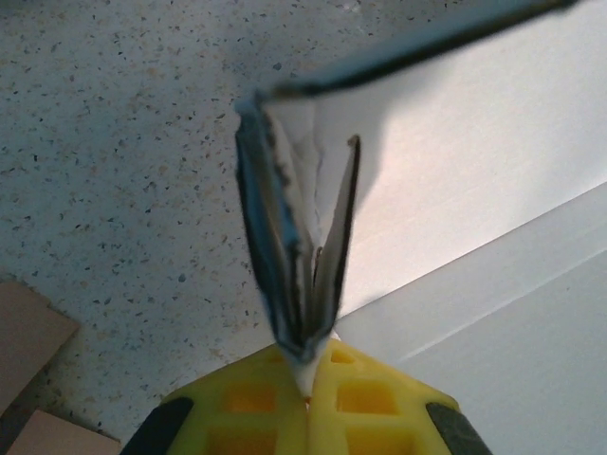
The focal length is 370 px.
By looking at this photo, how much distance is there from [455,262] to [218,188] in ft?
0.363

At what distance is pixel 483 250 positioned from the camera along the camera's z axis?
16.5cm

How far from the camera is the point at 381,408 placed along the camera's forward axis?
70 millimetres

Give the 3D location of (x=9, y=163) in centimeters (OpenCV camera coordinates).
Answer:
(-13.1, -2.8, 16.2)

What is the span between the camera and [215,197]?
0.166 meters

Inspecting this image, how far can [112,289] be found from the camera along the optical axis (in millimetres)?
155

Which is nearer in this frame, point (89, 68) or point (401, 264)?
point (401, 264)

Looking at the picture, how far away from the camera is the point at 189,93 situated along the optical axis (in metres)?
0.174

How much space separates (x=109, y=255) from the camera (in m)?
0.158

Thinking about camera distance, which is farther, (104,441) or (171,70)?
(171,70)

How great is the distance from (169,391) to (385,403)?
112mm

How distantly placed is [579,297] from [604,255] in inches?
0.93

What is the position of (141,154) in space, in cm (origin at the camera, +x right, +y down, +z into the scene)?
(-7.3, -3.3, 16.7)

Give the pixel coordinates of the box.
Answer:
(303, 227)

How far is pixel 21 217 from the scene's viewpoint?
6.22 inches

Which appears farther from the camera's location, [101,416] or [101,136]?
[101,136]

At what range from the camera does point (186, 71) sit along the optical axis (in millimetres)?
176

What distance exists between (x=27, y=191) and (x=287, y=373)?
0.154 metres
